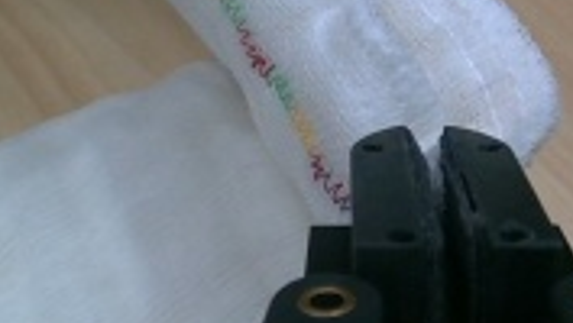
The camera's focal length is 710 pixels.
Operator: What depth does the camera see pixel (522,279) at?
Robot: 6.9 cm or so.
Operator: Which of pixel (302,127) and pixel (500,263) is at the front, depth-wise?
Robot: It looks like pixel (500,263) is nearer.
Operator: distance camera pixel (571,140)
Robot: 22.0 cm from the camera.
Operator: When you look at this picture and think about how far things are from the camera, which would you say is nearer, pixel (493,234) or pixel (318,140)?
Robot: It's pixel (493,234).
